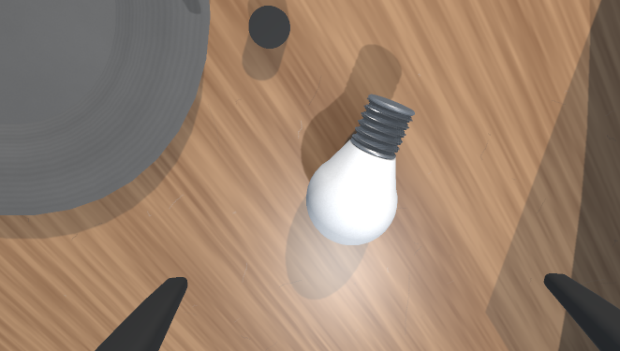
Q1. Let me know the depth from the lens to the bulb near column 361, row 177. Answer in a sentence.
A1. The camera depth at the bulb near column 361, row 177 is 19.5 centimetres.

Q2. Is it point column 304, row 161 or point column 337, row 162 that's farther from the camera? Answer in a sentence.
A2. Depth comparison of point column 304, row 161 and point column 337, row 162: the farther is point column 304, row 161.

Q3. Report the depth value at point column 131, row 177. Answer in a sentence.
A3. The depth of point column 131, row 177 is 22.2 centimetres.

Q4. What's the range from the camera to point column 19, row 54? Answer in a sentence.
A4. In this image, the depth of point column 19, row 54 is roughly 21.0 centimetres.

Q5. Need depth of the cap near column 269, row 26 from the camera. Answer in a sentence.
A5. Seen from the camera, the cap near column 269, row 26 lies at a depth of 19.7 centimetres.

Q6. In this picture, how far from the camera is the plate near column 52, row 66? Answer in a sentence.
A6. The z-distance from the camera to the plate near column 52, row 66 is 21.2 centimetres.

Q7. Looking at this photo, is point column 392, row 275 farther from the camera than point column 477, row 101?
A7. yes

